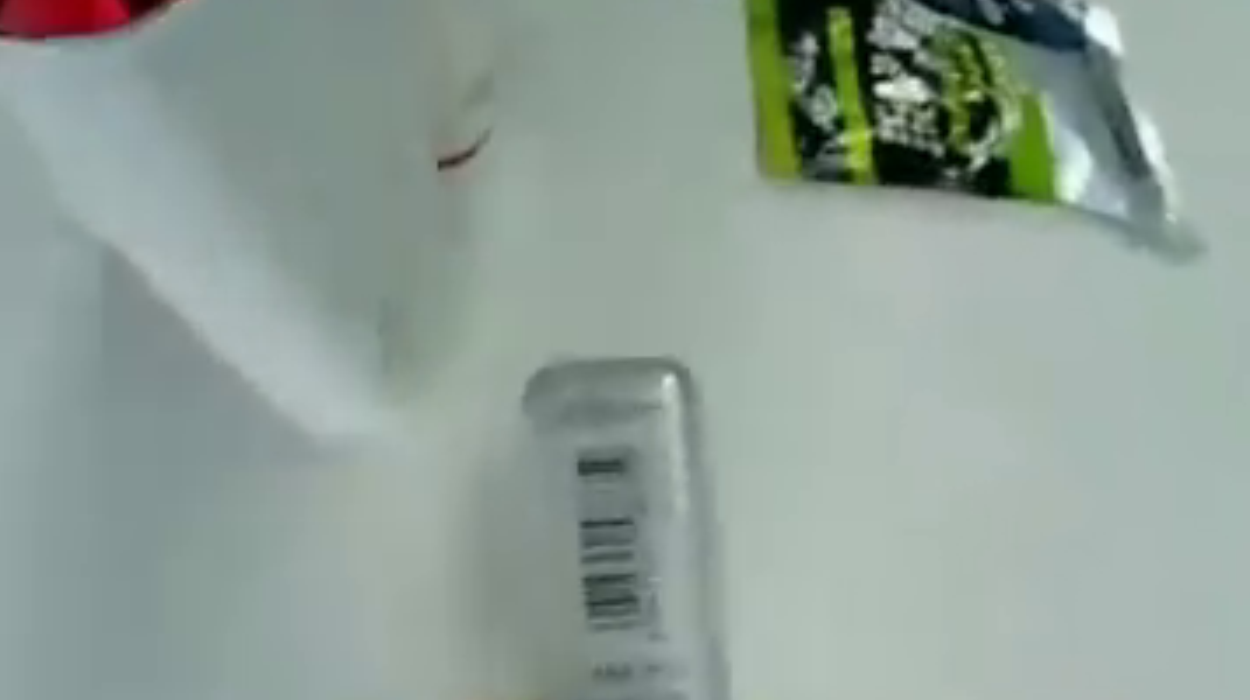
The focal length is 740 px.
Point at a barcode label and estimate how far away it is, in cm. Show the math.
Pixel: (625, 596)
Edges: (600, 448), (622, 632)
Size in pixels = √((622 - 600)² + (632 - 448)²) = 185 px
True size ≈ 2.7 cm
Depth = focal length · true size / size in pixels = 740 · 2.7 / 185 = 10.8 cm
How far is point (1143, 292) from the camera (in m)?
0.193
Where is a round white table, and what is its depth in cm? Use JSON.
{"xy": [1171, 561], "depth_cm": 16.6}
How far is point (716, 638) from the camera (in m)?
0.103
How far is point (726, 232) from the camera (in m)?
0.177
